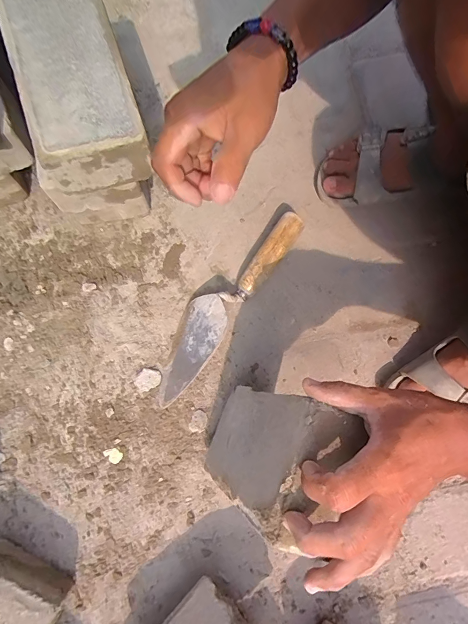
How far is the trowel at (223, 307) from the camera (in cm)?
47.5
